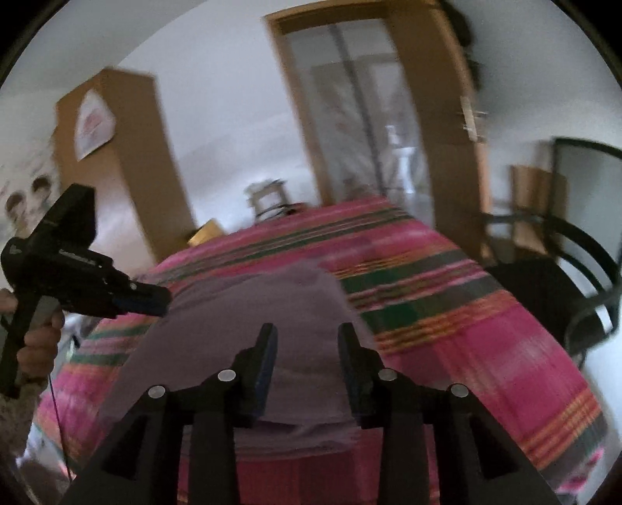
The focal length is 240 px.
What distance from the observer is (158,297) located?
0.184m

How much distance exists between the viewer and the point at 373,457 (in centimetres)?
11.0

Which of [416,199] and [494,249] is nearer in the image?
[494,249]

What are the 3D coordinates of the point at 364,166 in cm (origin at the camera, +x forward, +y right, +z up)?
(167.4, 40.9, 76.6)

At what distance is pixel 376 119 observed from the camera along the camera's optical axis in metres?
1.497

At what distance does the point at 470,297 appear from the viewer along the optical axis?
0.690 feet

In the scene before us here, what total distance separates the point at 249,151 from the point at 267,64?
64.5 cm

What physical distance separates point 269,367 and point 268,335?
16 millimetres

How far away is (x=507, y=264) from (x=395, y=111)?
1404 mm

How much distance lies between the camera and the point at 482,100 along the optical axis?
22.52 inches

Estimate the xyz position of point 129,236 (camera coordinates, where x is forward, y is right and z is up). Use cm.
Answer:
(110.2, -105.0, 18.0)

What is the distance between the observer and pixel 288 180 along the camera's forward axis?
1504mm

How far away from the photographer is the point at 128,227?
1.082 meters

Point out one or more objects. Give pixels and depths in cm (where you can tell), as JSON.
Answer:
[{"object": "tall wooden cabinet", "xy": [116, 155]}, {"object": "black mesh chair", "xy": [563, 272]}, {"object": "wooden door", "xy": [446, 155], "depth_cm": 101.7}]

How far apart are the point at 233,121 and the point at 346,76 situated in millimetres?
901

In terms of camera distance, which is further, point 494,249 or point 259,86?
point 259,86

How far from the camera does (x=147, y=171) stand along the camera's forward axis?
1178 millimetres

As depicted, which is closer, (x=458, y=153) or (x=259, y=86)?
(x=458, y=153)
